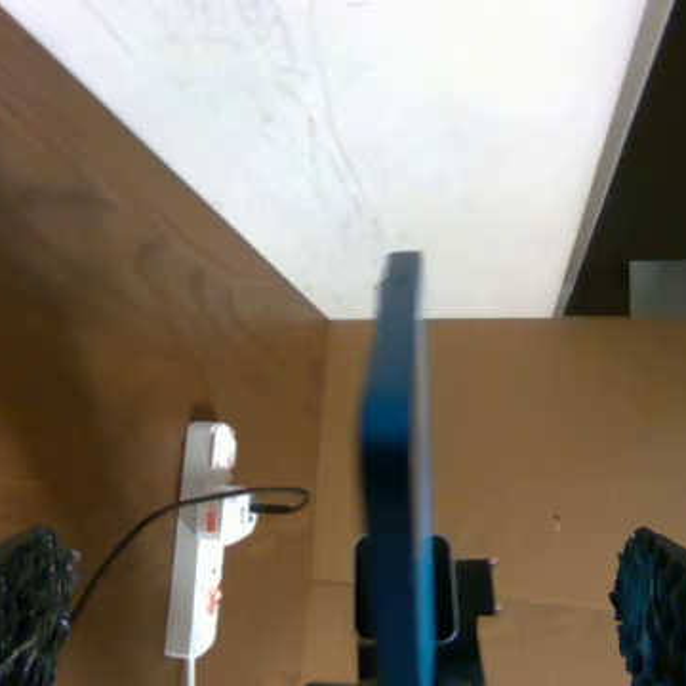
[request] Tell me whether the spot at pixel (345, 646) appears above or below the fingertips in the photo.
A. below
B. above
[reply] A
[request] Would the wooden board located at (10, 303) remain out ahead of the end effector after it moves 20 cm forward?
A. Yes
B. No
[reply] A
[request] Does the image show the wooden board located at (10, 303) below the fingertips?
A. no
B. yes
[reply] A
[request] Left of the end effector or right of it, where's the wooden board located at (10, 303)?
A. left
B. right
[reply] A
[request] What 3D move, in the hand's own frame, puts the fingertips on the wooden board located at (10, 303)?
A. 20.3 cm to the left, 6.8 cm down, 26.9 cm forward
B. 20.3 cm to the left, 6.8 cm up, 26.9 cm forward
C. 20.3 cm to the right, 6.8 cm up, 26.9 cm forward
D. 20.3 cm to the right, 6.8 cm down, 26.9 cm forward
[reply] A
